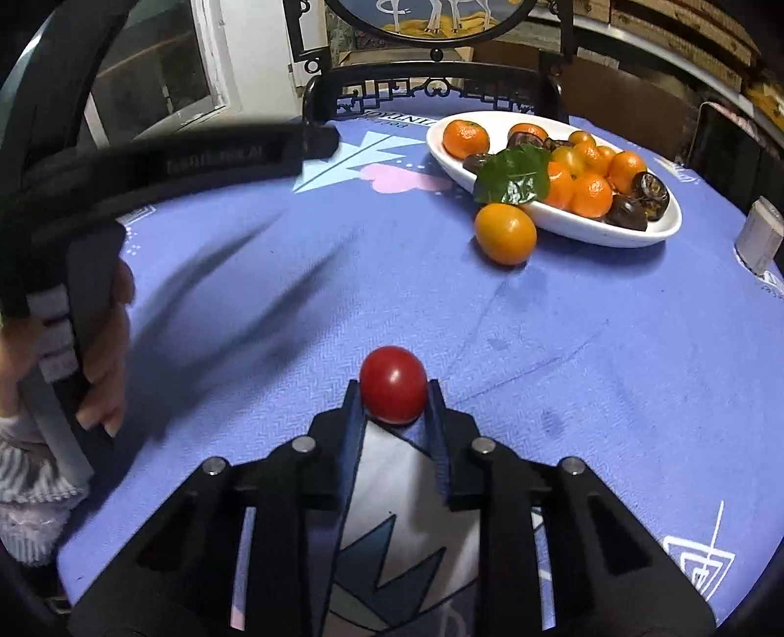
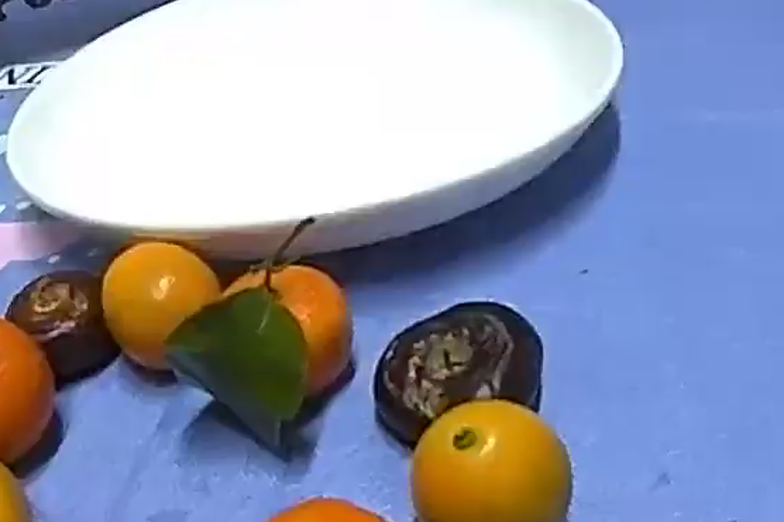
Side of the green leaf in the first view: right.
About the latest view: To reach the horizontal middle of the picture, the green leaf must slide right.
